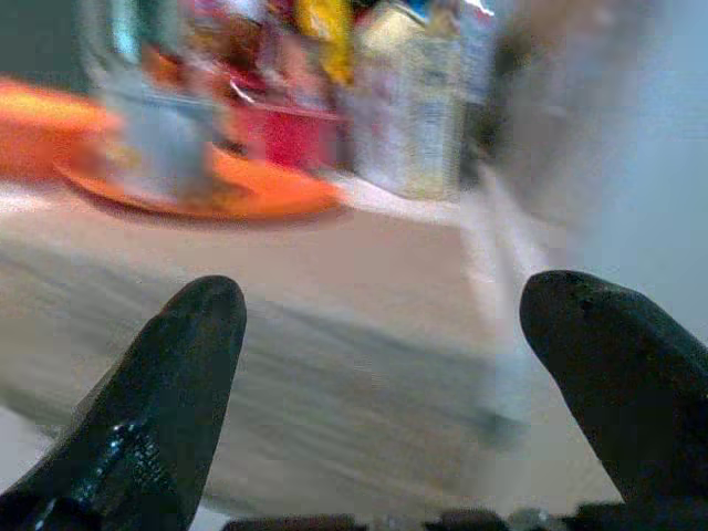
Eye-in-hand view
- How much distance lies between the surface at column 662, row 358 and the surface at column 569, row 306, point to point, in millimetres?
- I'd say 22mm.
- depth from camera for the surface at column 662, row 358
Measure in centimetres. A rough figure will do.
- It's about 7cm away.
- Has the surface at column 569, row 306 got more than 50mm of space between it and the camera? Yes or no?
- yes
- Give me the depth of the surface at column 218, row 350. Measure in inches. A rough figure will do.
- It's roughly 3in from the lens.
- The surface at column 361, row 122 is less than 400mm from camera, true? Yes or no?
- no
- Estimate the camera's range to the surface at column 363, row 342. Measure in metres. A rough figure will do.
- I'd estimate 0.25m.
